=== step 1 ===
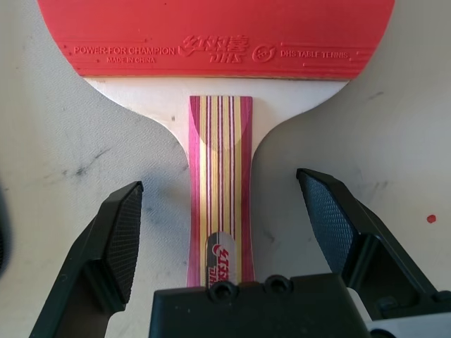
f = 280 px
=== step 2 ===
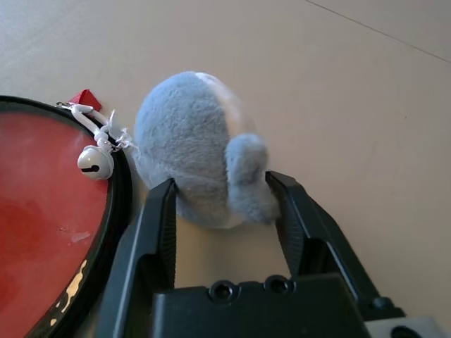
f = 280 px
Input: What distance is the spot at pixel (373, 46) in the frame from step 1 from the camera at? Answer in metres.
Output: 0.106
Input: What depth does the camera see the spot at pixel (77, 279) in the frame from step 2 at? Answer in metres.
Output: 0.158
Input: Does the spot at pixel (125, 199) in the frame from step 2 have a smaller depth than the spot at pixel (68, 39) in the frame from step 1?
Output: nope
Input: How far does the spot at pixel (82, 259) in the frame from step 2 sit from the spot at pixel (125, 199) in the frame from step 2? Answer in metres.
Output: 0.044
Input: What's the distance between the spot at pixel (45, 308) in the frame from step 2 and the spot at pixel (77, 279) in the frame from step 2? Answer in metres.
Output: 0.023
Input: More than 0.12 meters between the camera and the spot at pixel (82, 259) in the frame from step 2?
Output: yep
